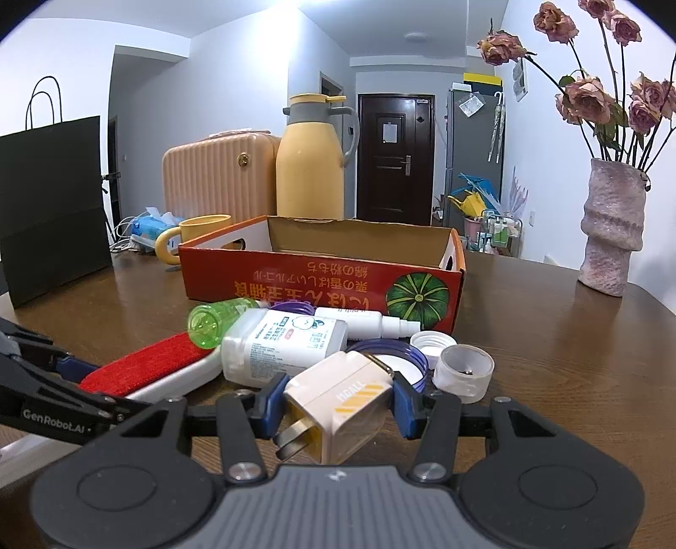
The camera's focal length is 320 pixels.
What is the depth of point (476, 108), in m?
2.31
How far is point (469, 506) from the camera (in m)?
0.04
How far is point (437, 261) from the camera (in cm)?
47.7
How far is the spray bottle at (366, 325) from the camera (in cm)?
28.6
